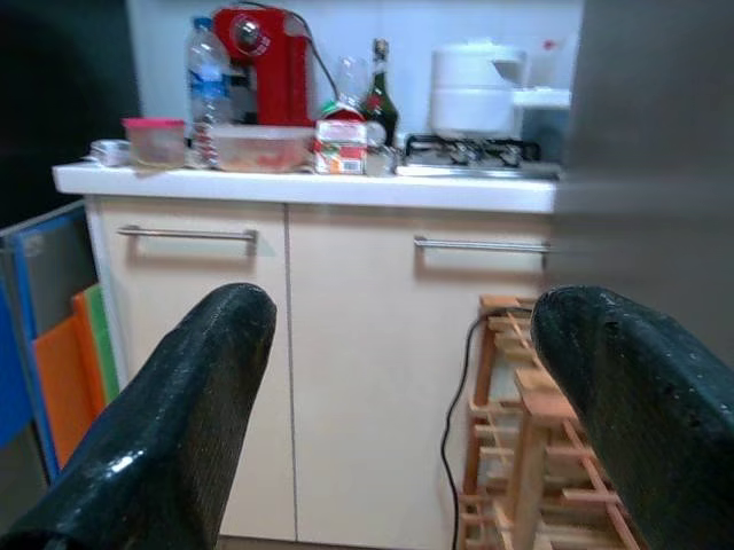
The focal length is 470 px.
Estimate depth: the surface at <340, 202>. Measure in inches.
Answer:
25.6in
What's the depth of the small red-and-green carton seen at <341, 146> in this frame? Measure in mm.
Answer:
691mm
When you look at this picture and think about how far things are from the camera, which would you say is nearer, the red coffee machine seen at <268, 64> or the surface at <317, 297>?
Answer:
the surface at <317, 297>
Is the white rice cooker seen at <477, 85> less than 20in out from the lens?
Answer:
no
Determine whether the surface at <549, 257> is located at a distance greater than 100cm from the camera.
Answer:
no
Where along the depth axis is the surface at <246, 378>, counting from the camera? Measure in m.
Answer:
0.085m
